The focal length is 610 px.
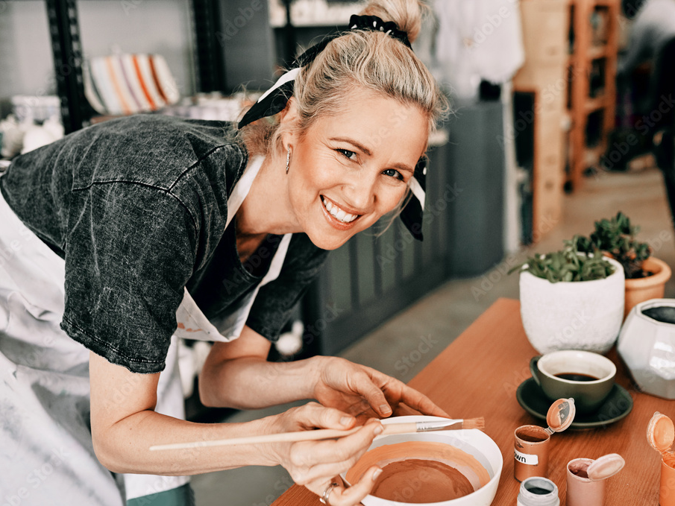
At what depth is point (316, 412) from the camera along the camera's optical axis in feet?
2.52

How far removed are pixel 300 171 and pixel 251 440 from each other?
17.6 inches

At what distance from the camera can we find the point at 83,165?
0.92m

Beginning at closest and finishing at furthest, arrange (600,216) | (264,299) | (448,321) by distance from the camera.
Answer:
(264,299), (448,321), (600,216)

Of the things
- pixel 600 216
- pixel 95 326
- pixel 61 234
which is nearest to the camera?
pixel 95 326

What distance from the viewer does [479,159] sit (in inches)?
140

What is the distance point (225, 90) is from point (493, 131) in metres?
1.64

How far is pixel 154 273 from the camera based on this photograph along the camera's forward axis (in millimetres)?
822

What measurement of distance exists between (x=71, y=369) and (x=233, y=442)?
1.64ft

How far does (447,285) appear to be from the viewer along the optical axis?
3.61 meters

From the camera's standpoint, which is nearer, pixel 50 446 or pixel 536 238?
pixel 50 446

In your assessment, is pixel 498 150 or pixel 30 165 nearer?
pixel 30 165

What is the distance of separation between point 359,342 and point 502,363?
70.2 inches

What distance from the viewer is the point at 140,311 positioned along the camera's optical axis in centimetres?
81

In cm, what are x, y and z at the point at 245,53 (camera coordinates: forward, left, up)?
(273, 41, 89)

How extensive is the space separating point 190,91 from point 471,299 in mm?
1820

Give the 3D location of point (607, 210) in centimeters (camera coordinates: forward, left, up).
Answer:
(486, -214, 34)

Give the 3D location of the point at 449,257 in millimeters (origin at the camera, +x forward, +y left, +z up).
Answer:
(3706, -677, -27)

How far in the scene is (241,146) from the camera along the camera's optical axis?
1026 mm

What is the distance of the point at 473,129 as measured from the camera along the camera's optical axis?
352 centimetres

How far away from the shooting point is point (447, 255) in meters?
3.69

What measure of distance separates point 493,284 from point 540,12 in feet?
6.11

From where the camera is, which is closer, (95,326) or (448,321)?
(95,326)
